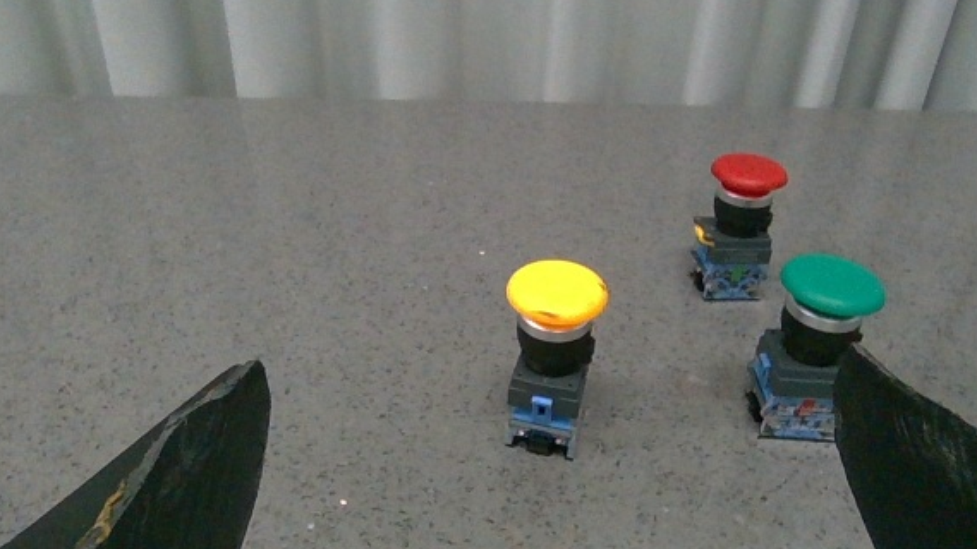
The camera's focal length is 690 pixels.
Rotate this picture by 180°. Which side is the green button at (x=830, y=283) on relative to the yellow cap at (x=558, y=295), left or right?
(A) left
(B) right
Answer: (A)
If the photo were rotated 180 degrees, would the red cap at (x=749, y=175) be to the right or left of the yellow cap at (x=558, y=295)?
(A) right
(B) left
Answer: (B)
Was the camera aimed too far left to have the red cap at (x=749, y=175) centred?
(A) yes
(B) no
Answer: (A)
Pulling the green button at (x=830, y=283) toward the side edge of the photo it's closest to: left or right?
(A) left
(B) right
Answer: (B)
